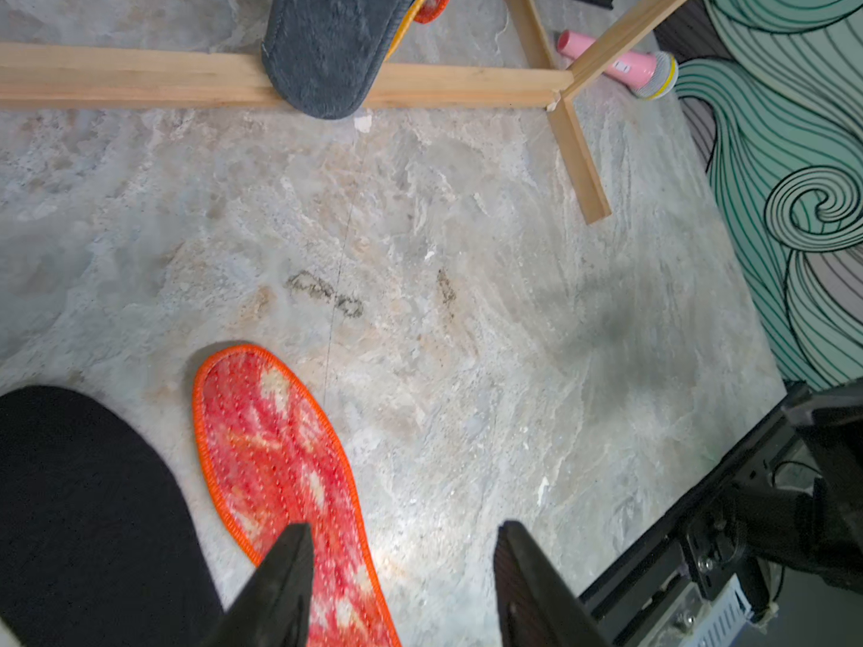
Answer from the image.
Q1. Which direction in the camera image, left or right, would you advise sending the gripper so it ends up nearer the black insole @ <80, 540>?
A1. left

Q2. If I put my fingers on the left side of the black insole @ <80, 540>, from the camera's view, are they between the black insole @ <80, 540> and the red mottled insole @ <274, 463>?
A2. no

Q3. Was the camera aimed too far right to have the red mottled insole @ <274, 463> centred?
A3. yes

